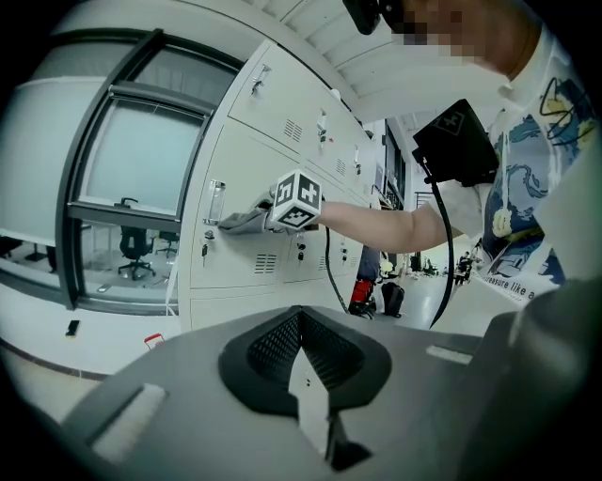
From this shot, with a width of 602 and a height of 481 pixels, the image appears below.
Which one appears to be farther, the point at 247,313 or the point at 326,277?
the point at 326,277

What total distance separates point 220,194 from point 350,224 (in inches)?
12.64

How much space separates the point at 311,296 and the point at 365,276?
29.52 inches

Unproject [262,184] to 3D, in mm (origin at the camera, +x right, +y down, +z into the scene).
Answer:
(-110, -152, 384)

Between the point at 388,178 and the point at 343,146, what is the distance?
3126 mm

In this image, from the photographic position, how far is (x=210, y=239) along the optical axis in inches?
12.34

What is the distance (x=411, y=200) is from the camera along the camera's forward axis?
173.70 inches

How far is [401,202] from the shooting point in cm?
388.4

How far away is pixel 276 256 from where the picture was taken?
0.448m

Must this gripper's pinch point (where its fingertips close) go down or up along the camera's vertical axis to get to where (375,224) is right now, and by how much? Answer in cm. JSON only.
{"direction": "up", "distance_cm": 8.2}

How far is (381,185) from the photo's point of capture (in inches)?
77.60

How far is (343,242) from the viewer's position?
0.682 m

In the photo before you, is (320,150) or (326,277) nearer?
(320,150)

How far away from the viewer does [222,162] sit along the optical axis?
30.4cm

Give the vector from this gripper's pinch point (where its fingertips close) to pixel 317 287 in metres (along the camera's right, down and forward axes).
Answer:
(0.063, 0.170, 0.495)

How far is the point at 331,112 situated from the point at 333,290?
0.860 metres

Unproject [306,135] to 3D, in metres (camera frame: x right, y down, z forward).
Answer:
(0.017, -0.369, 0.448)

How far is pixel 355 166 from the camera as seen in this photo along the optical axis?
0.663 m

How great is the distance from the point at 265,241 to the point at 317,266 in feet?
0.864

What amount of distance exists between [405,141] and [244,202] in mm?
5499

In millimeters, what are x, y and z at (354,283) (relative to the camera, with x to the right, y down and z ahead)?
(328, 285, 831)

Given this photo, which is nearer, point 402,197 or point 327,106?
point 327,106

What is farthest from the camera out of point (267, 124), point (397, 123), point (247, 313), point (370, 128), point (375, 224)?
point (397, 123)

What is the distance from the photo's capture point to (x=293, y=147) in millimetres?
423

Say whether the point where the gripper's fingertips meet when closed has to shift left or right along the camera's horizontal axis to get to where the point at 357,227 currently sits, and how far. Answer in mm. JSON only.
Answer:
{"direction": "right", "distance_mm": 120}

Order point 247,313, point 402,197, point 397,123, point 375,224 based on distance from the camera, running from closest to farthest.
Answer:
point 375,224
point 247,313
point 397,123
point 402,197

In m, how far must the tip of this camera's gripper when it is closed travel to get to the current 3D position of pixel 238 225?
0.273
